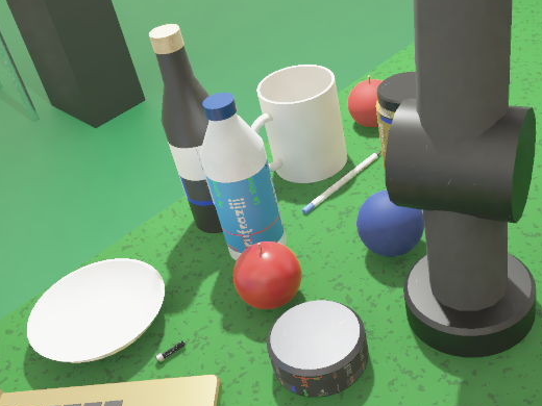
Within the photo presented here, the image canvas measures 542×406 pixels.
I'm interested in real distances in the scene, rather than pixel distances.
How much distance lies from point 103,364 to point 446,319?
0.319 metres

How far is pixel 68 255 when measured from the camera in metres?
1.845

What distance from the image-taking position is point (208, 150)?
2.255 feet

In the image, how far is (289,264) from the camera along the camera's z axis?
2.198 ft

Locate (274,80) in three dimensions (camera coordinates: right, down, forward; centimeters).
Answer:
(0.4, -14.5, 85.5)

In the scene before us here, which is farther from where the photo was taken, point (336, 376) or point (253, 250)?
point (253, 250)

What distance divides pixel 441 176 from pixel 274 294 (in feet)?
0.711

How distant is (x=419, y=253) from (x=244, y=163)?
0.647ft

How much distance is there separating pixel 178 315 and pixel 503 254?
1.046 feet

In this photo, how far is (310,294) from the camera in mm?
704

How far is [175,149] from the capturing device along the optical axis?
750mm

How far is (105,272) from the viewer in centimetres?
76.1

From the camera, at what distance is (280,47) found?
257.5 centimetres

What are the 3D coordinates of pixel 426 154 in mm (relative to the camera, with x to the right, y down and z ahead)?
(112, -35, 517)

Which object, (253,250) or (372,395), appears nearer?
(372,395)

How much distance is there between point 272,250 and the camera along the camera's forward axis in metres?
0.675
